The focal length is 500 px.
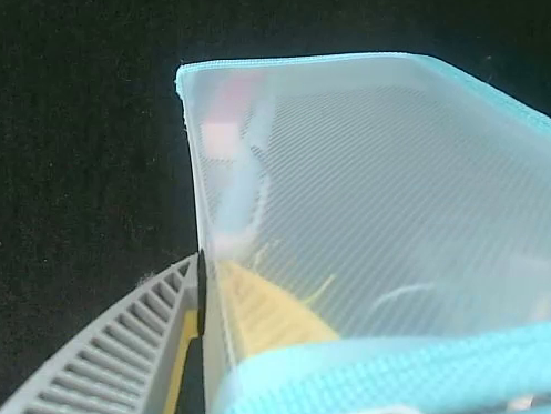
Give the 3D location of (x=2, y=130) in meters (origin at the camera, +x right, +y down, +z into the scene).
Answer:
(-0.124, -0.035, 0.225)

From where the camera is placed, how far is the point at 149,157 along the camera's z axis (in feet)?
0.766

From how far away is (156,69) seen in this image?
0.748 feet

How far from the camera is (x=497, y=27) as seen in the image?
24.2cm

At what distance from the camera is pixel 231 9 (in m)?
0.228

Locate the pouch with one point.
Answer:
[391, 208]

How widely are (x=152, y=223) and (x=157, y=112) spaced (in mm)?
52

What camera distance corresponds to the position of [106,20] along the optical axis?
0.222 m

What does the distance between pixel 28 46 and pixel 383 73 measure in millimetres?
160

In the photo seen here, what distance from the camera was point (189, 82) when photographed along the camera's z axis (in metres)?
0.226

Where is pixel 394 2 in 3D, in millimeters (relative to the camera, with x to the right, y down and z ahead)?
(55, -94, 235)

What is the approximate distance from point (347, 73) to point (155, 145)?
9.5cm

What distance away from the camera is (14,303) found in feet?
0.774

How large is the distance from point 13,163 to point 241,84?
110mm

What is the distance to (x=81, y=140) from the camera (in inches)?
9.01
